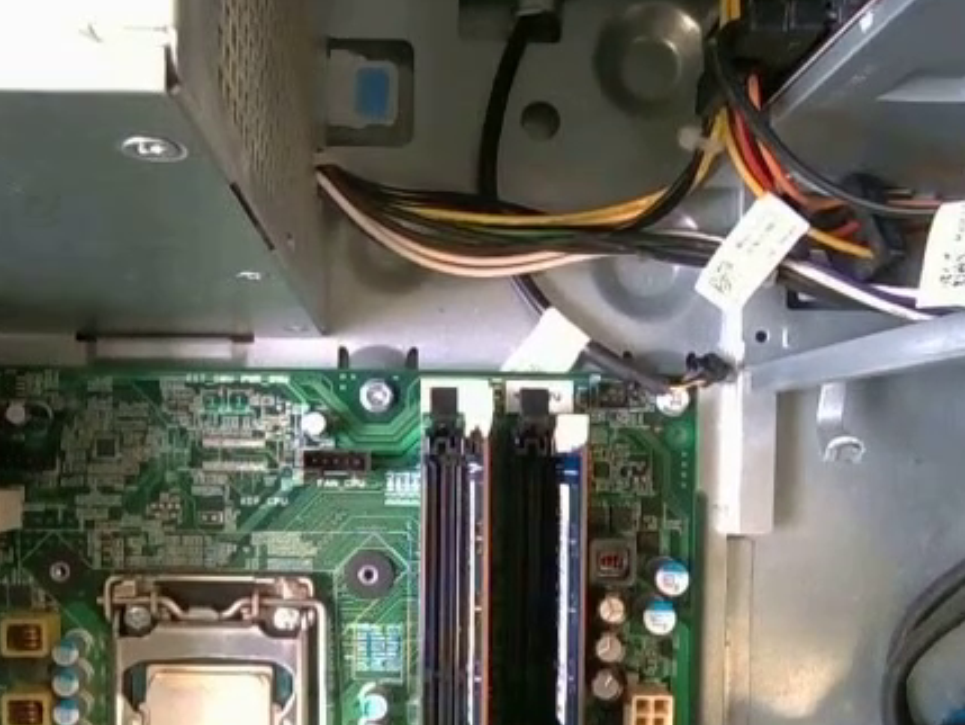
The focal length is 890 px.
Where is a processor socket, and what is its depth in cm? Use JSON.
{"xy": [219, 654], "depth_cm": 21.2}
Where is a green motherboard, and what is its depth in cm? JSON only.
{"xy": [68, 631], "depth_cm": 21.5}
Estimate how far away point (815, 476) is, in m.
0.236
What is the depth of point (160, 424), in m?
0.214
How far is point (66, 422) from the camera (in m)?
0.214
